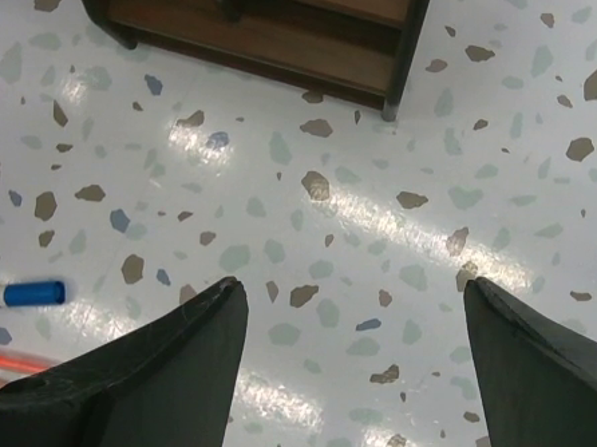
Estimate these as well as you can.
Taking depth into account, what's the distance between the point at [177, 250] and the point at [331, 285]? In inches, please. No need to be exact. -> 4 inches
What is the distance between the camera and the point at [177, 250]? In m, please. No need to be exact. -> 0.35 metres
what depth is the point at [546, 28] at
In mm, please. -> 332 millimetres
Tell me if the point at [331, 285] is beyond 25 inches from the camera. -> No
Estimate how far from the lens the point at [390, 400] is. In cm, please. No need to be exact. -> 33 centimetres
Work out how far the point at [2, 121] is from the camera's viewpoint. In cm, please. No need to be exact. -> 37 centimetres
